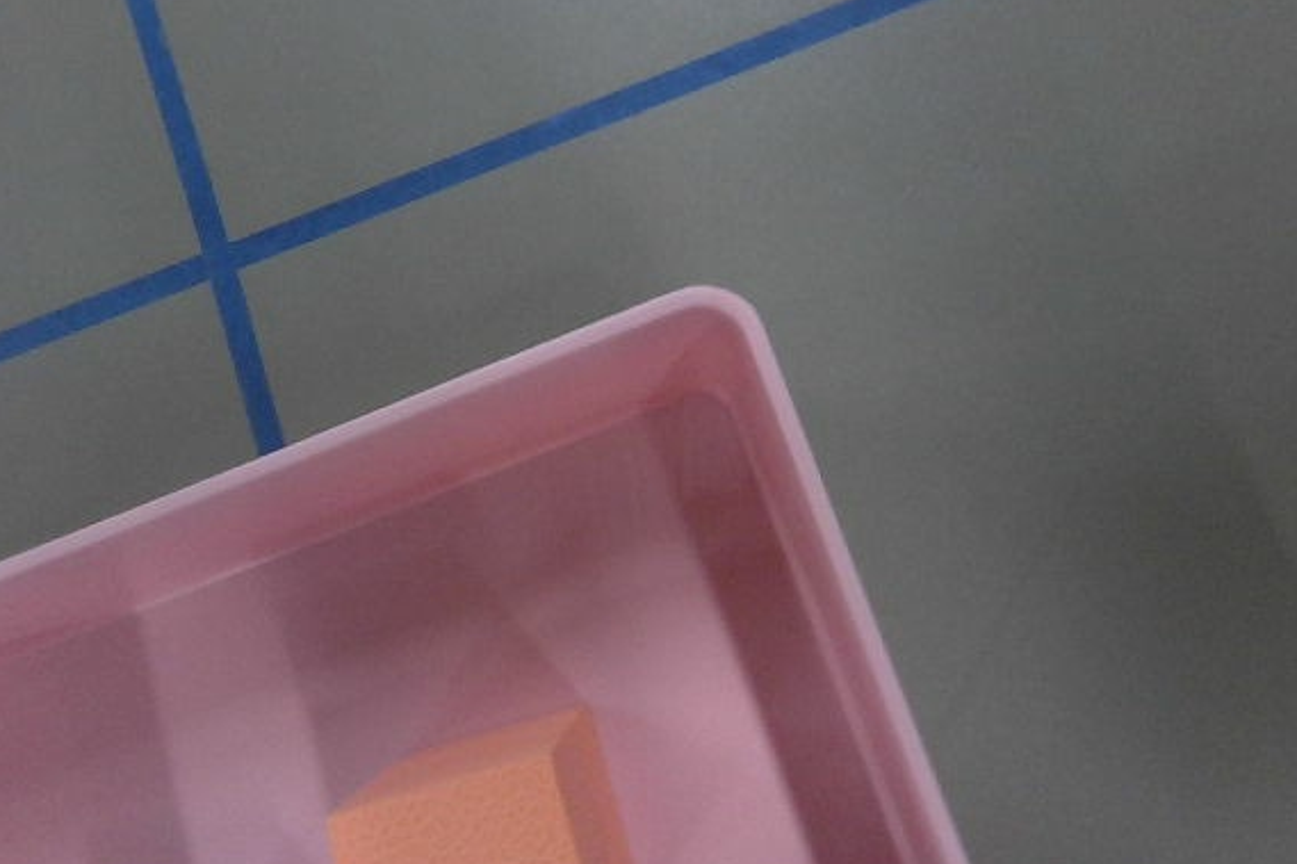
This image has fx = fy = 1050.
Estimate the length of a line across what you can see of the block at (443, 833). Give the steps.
True size ~ 8.2 cm
Endpoints: (333, 855), (615, 799)
Size in pixels = sqrt((615 - 333)**2 + (855 - 799)**2) = 288 px
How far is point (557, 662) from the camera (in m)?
0.327
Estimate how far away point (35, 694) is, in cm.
34.4
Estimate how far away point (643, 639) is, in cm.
32.4
